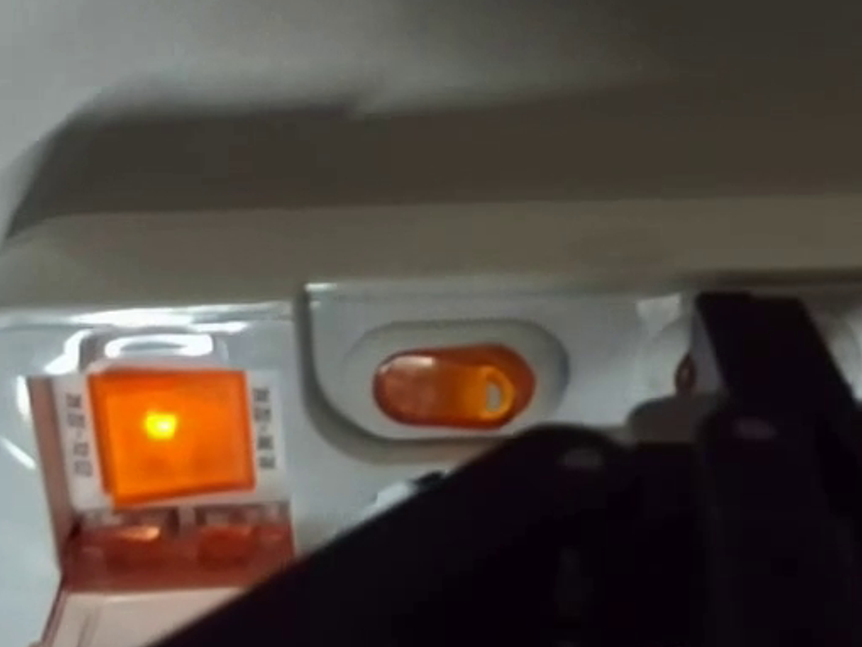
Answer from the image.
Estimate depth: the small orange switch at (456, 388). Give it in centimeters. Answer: The distance between the lens and the small orange switch at (456, 388) is 16.6 cm.
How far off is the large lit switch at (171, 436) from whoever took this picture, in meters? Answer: Along the camera's viewing axis, the large lit switch at (171, 436) is 0.166 m out.
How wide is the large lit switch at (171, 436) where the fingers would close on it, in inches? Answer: The estimated width of the large lit switch at (171, 436) is 0.8 in.
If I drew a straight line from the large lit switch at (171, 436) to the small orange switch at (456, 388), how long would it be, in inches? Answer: Straight-line distance, the large lit switch at (171, 436) to the small orange switch at (456, 388): 1.5 in.
